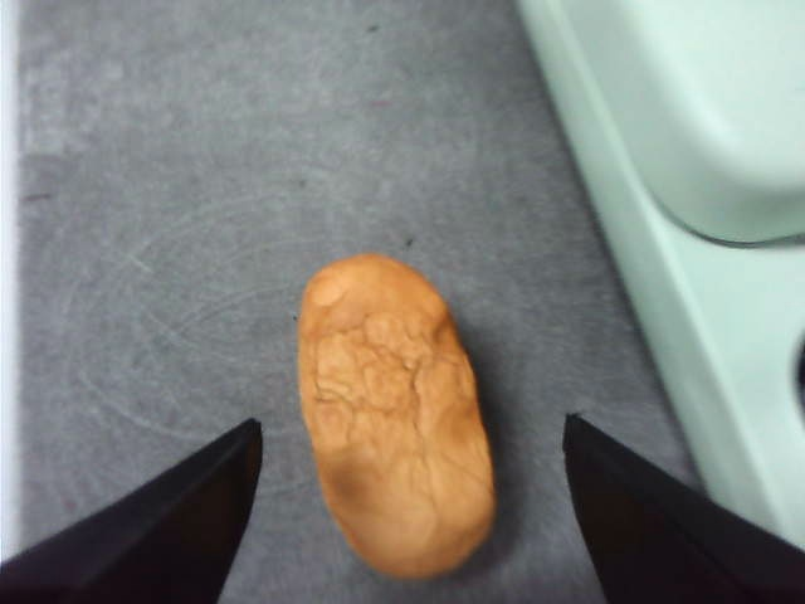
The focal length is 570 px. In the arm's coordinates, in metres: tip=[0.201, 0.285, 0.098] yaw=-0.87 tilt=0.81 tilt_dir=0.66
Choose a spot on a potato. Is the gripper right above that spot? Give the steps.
Potato: pixel (393, 408)
Going straight down, the gripper lands at: (411, 457)
Error right in the picture ≈ -0.005 m
Error up in the picture ≈ 0.012 m
Picture right, in the arm's axes = (cos(yaw), sin(yaw)) = (cos(-0.87), sin(-0.87)) = (0.645, -0.764)
Picture up, in the arm's axes = (-sin(yaw), cos(yaw)) = (0.764, 0.645)
Move = error right * picture right + error up * picture up = -0.005 * (0.645, -0.764) + 0.012 * (0.764, 0.645) = (0.006, 0.012) m
Target = tip + move = (0.201, 0.285) + (0.006, 0.012) = (0.207, 0.297) m
Distance to move = sqrt(0.006^2 + 0.012^2) = 0.013 m
Lined up (within 0.02 m)? 0.013 < 0.02, so yes
